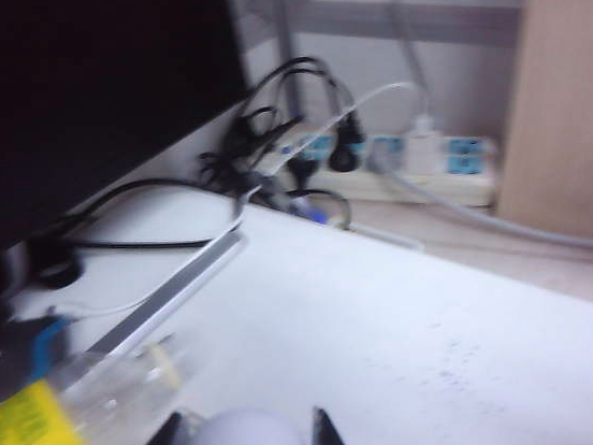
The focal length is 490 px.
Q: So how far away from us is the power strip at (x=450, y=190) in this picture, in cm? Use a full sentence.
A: The camera depth at the power strip at (x=450, y=190) is 49.8 cm.
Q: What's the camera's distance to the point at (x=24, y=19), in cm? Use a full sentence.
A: From the lens, the point at (x=24, y=19) is about 26.9 cm away.
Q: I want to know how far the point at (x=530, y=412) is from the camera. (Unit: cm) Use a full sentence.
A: From the lens, the point at (x=530, y=412) is about 26.4 cm away.
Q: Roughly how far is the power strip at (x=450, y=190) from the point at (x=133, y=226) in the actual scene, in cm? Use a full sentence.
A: The direct distance between the power strip at (x=450, y=190) and the point at (x=133, y=226) works out to 31.3 cm.
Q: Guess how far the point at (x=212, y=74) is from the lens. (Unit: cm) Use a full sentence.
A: Looking through the camera, the point at (x=212, y=74) is about 39.9 cm away.
